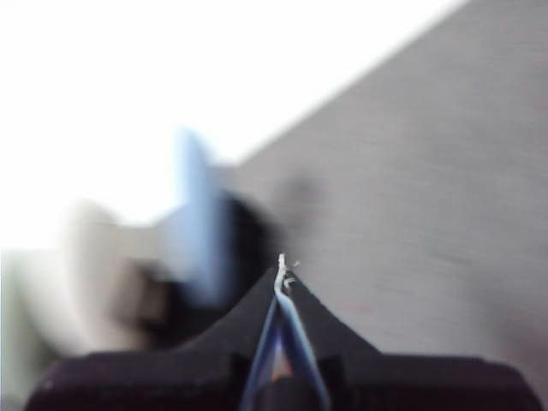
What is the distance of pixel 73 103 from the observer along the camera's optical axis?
0.732 m

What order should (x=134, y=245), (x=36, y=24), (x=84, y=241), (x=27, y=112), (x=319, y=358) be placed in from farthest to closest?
1. (x=27, y=112)
2. (x=36, y=24)
3. (x=134, y=245)
4. (x=84, y=241)
5. (x=319, y=358)

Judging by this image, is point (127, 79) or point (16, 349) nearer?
point (16, 349)

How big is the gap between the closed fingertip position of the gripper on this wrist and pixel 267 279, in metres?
0.017

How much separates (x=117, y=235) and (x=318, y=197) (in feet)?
0.829

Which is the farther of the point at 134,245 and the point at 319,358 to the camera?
the point at 134,245

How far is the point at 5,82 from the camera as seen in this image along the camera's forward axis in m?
0.682

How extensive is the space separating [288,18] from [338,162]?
309 mm

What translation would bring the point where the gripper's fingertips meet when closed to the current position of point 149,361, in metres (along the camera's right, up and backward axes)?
(-0.019, 0.003, 0.078)

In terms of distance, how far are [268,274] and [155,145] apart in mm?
728

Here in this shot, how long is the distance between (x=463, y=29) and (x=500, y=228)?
1.458 feet

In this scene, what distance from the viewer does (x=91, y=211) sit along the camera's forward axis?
1.448 ft

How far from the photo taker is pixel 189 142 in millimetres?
368

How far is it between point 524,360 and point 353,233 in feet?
0.660

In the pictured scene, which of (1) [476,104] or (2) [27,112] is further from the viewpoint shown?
(2) [27,112]

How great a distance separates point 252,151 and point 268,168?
13.8 cm

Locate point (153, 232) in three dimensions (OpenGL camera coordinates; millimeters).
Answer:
(-270, -60, -823)

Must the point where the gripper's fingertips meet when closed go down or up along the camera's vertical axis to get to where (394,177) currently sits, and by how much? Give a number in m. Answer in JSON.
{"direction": "up", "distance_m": 0.056}

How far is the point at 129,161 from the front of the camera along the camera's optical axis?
0.803 meters

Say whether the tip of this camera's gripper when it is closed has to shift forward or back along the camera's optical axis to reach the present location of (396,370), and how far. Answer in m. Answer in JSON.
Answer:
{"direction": "back", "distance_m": 0.078}

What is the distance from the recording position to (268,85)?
2.421 ft

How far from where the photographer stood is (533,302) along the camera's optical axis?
0.243 meters

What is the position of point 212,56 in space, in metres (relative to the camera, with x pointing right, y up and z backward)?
(-0.124, 0.269, -0.706)

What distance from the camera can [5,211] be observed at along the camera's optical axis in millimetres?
822

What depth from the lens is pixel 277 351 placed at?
0.557 feet

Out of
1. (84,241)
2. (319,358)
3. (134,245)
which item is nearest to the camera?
(319,358)

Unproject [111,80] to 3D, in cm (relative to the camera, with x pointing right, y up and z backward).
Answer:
(-31.1, 22.7, -71.4)
